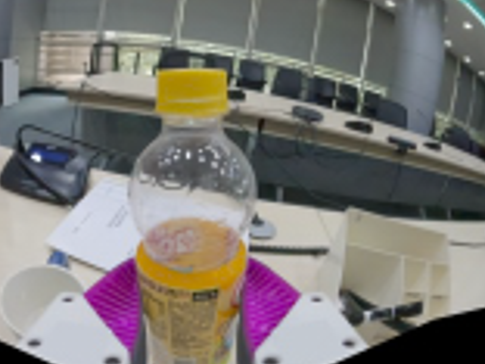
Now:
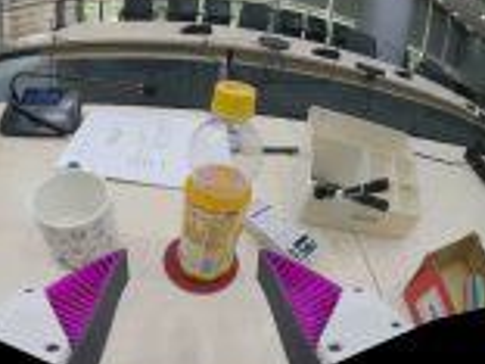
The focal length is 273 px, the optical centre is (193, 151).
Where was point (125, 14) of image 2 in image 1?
[160, 68]
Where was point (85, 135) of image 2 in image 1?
[86, 210]
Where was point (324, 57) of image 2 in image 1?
[357, 131]
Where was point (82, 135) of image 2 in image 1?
[83, 209]
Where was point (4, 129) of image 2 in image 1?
[4, 181]
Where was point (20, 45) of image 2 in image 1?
[53, 82]
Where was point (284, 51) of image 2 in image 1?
[316, 123]
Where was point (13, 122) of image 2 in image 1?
[15, 177]
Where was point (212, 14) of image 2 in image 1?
[246, 77]
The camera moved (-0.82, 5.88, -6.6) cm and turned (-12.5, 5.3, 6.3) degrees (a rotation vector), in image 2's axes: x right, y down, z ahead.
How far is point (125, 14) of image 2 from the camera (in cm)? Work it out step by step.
In image 1: (160, 68)
Lens distortion: too large to triangulate
Estimated depth ≈ 396.4 cm
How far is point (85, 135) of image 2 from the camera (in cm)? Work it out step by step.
In image 1: (86, 210)
Lens distortion: too large to triangulate
Estimated depth ≈ 49.2 cm
